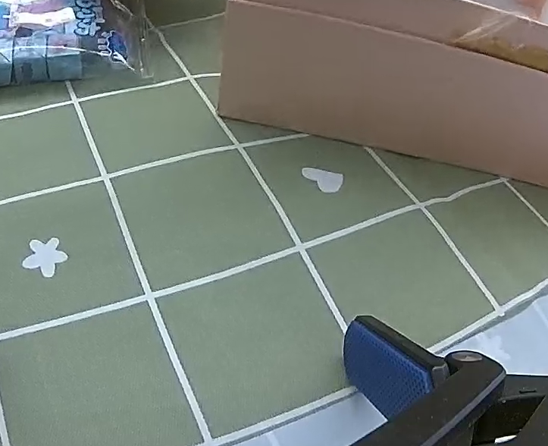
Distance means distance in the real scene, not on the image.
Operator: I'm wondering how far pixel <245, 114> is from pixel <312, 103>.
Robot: About 27 mm apart.
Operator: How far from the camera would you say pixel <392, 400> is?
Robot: It's 118 mm away.
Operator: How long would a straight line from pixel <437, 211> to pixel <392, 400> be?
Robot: Close to 97 mm.
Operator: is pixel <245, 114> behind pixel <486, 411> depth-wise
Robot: yes
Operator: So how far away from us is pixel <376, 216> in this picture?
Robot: 193 mm, roughly.
